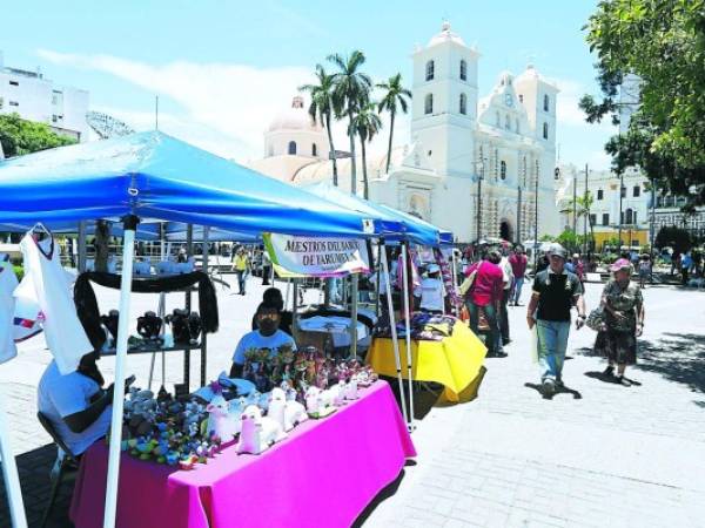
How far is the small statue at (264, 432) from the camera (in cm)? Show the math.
Endpoints: (254, 405), (254, 454)
Real size ≈ 27.5 cm
Apparent size = 454 − 405 = 49 px
Focal length ≈ 530 px
Depth = focal length × real size / apparent size = 530 × 27.5 / 49 = 297.4 cm
